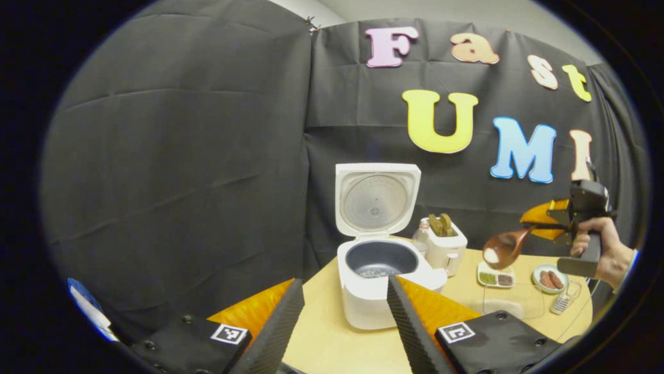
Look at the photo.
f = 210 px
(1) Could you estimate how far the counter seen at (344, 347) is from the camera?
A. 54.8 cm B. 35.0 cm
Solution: B. 35.0 cm
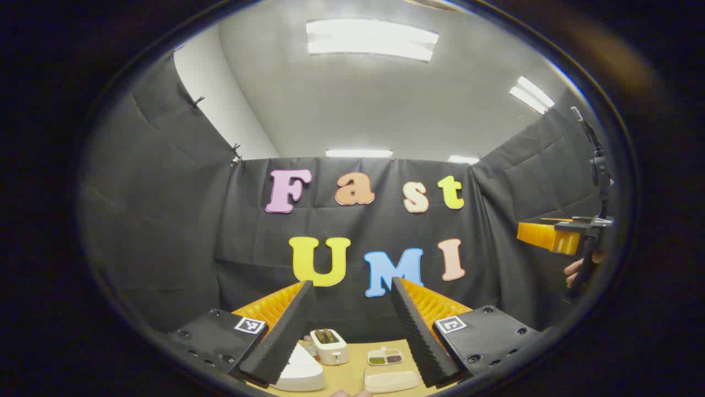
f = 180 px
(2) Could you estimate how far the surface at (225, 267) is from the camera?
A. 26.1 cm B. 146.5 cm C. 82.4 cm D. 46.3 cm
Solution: C. 82.4 cm
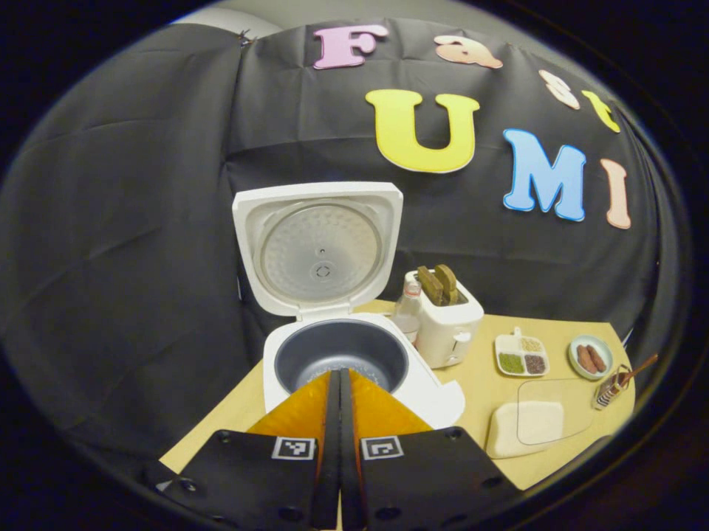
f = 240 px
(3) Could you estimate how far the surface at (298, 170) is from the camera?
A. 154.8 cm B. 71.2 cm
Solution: B. 71.2 cm
